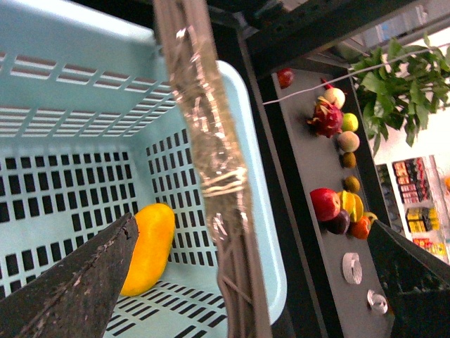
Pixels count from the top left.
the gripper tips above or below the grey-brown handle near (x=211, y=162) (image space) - Below.
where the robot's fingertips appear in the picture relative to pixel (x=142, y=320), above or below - Above.
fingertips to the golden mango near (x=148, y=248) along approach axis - 16.6 cm.
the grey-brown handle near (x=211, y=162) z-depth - 9.1 cm.
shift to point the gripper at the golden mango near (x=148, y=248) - Left by 10.4 cm, down by 18.5 cm.
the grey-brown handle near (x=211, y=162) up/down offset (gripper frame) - Up by 2.5 cm.
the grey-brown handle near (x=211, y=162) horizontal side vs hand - Left.
